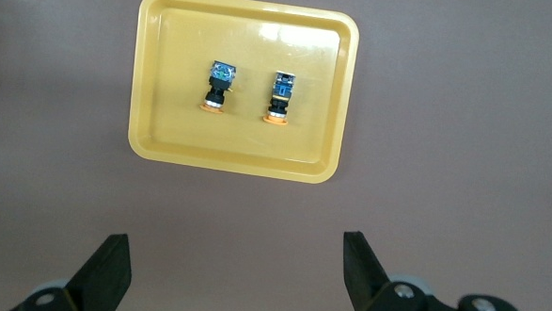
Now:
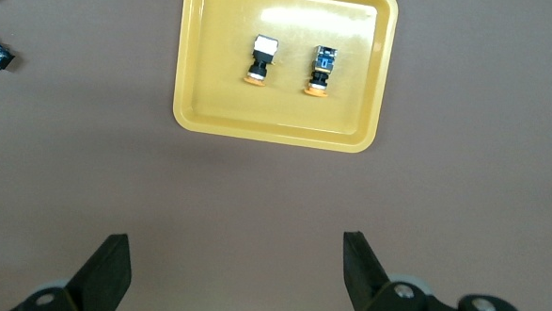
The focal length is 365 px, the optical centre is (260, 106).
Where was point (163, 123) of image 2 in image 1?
[120, 151]
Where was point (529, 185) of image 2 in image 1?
[504, 217]
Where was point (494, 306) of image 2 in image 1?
on the gripper
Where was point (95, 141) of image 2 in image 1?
[51, 169]
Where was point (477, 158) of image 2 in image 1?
[448, 189]
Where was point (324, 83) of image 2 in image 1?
[284, 111]
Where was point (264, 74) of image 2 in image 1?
[221, 102]
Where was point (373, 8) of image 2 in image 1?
[335, 33]
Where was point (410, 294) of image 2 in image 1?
on the gripper
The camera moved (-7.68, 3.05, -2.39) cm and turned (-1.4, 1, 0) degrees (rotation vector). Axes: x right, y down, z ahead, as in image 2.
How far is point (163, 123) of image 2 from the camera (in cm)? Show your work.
Match in image 1: (120, 151)
Lens distortion: small
Corrected for the turn = (120, 151) rotated by (1.4, -1, 0) degrees = (113, 142)
Disparity in x = 113 − 163 = -50 px
Pixels from centre = 113 − 260 = -147 px
Depth = (focal length × move right − pixels from centre × move ahead) / disparity = (365 × (-7.68) − (-147) × (-2.39)) / (-50) = (-2803.2 − 351.33) / (-50) = -3154.53 / (-50) = 63.1 cm
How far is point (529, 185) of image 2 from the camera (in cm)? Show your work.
Match in image 1: (504, 217)
Lens distortion: small
Corrected for the turn = (504, 217) rotated by (1.4, -1, 0) degrees = (493, 206)
Disparity in x = 493 − 529 = -36 px
Pixels from centre = 493 − 260 = 233 px
Depth = (focal length × move right − pixels from centre × move ahead) / disparity = (365 × (-7.68) − 233 × (-2.39)) / (-36) = (-2803.2 − (-556.87)) / (-36) = -2246.33 / (-36) = 62.4 cm
